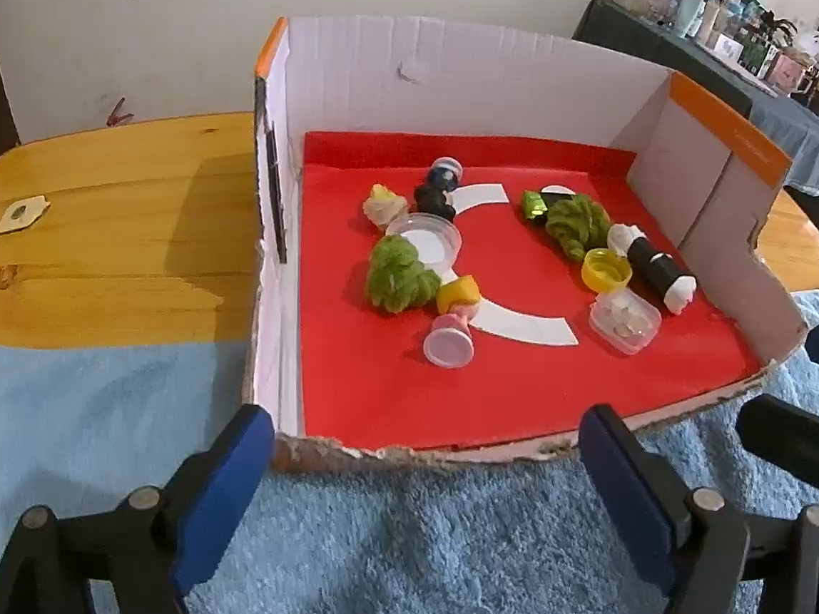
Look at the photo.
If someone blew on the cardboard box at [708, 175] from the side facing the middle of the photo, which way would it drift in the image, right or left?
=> right
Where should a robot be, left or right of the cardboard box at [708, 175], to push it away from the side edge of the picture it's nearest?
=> right
